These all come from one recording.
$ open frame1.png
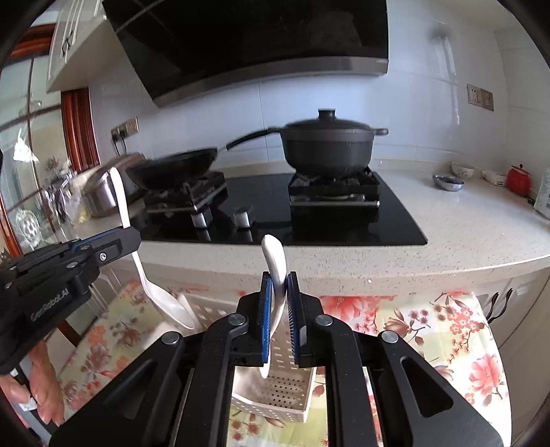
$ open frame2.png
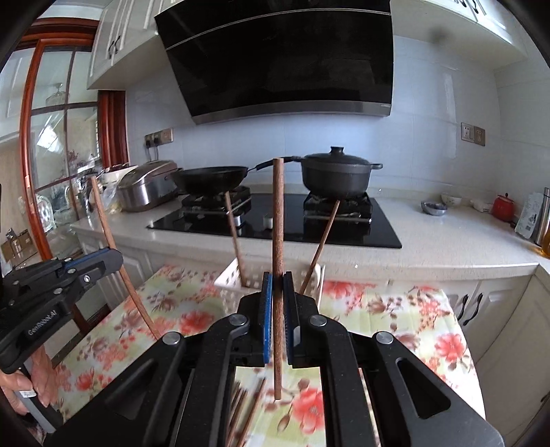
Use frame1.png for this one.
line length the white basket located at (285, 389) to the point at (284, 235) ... 25.8 cm
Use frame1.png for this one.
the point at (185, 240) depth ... 41.7 cm
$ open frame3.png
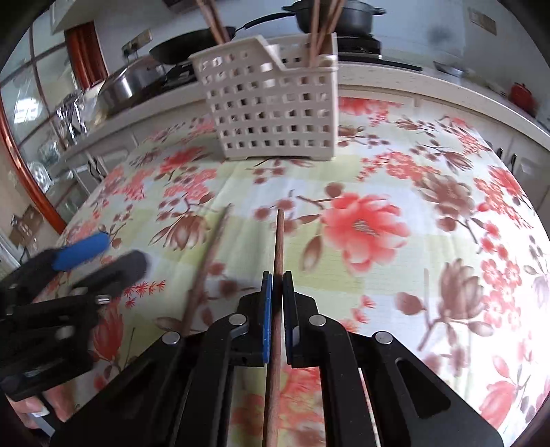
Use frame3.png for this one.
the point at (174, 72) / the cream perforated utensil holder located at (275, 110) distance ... 61.1 cm
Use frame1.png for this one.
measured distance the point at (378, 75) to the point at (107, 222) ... 116.5 cm
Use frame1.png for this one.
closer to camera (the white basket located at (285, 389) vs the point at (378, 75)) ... the white basket located at (285, 389)
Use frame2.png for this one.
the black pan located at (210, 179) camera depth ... 65.7 cm
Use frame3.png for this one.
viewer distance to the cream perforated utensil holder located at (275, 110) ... 19.7 cm
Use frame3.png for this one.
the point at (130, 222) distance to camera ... 22.3 cm
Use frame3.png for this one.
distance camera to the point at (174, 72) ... 51.0 cm
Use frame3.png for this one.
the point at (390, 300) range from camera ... 12.0 cm
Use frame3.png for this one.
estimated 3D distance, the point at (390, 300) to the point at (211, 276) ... 13.0 cm
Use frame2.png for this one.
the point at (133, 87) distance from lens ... 100.6 cm
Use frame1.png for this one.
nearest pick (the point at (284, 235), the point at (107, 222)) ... the point at (284, 235)
